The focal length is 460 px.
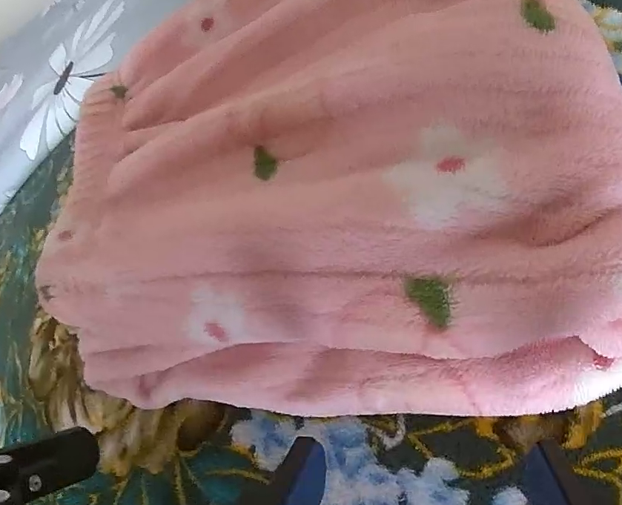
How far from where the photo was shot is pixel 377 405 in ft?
0.520

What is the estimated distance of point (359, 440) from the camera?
0.576 ft

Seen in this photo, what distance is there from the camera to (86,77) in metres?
0.444

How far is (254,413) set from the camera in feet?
0.686

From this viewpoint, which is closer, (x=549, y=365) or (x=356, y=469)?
(x=549, y=365)

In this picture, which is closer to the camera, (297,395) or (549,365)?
(549,365)

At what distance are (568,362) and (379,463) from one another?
0.087 m

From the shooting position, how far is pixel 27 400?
316 millimetres

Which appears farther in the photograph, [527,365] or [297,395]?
[297,395]

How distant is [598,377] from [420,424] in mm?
74

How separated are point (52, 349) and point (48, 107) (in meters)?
0.307

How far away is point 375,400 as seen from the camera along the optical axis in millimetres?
158

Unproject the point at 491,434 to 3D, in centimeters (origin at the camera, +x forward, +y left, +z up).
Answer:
(15.1, -6.6, -6.7)

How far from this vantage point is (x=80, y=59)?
456 mm

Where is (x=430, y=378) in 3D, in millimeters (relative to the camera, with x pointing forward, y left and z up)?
(144, -39, -42)

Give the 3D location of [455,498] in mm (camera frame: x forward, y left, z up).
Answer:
(147, -51, -91)

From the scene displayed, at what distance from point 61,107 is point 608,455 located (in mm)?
571

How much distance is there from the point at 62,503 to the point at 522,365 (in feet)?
0.977

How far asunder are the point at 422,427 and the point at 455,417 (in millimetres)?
14

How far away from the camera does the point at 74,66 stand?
459 mm

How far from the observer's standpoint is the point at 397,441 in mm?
168
